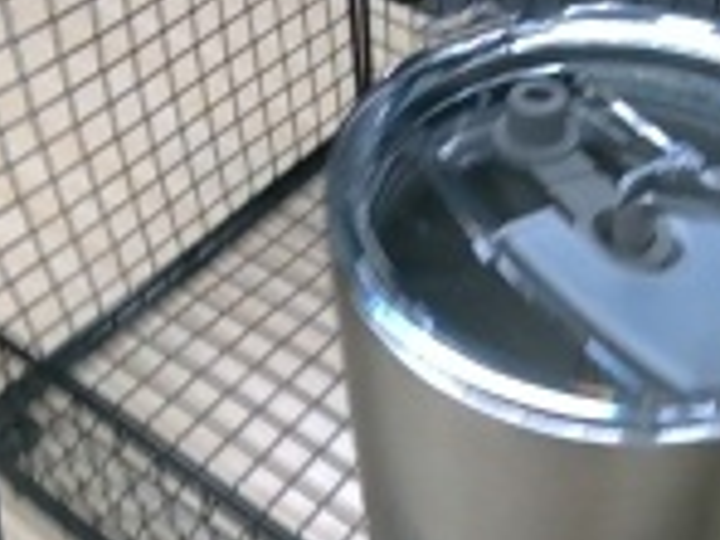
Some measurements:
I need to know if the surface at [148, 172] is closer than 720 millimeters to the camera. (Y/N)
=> Y
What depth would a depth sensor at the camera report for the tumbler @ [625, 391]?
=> Maybe 133 millimeters.
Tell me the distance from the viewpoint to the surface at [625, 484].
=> It's roughly 137 millimeters from the lens.
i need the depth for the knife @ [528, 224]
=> I don't see a knife.
